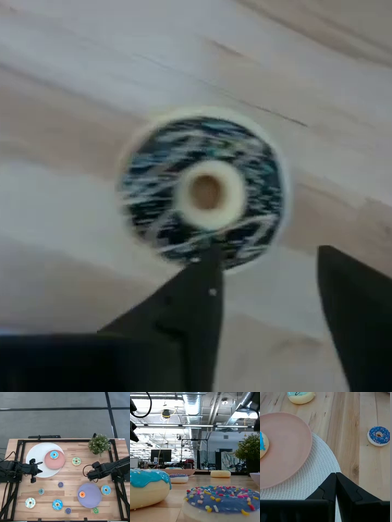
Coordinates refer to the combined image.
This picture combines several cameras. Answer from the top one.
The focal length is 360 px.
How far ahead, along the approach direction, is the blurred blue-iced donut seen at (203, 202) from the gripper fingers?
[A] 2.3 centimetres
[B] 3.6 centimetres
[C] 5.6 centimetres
C
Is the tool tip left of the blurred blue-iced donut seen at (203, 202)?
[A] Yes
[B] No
B
